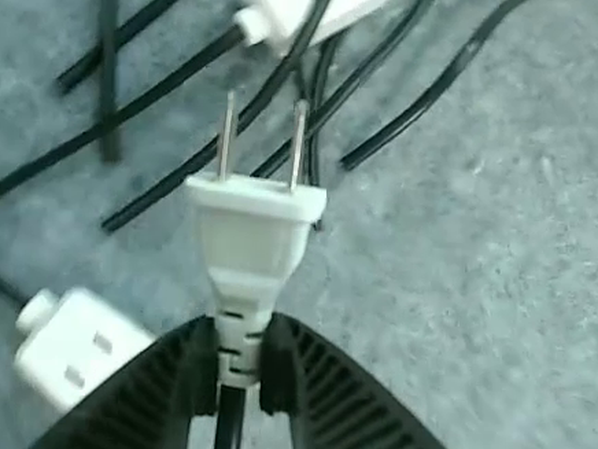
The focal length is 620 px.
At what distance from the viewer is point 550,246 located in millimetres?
237

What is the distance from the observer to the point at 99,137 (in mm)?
203

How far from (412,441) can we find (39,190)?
154 millimetres

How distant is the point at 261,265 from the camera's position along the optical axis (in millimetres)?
111

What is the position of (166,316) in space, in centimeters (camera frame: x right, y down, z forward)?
(-4.4, 3.0, 20.3)

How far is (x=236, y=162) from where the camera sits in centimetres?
21.4

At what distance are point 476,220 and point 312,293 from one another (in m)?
0.069

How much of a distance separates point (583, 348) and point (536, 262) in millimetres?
36

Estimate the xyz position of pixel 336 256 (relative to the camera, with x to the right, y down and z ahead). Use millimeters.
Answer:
(13, 11, 217)

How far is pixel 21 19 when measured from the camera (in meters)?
0.204

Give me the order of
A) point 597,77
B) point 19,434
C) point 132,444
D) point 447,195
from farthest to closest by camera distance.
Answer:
1. point 597,77
2. point 447,195
3. point 19,434
4. point 132,444

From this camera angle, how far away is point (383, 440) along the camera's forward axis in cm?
9.3

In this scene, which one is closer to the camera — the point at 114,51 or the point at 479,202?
the point at 114,51

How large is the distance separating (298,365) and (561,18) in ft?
0.677

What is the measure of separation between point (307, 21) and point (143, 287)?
10.1 centimetres

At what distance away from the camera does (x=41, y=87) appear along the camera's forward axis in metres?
0.203

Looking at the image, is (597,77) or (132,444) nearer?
(132,444)

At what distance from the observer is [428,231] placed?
8.90 inches

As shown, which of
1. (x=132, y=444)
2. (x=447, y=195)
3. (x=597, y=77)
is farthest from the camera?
(x=597, y=77)

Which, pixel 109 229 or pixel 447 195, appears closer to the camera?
pixel 109 229

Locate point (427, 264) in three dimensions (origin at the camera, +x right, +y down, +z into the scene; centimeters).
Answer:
(4.6, 1.4, 22.4)

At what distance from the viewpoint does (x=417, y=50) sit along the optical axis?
0.235 meters

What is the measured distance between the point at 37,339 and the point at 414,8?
0.563 ft
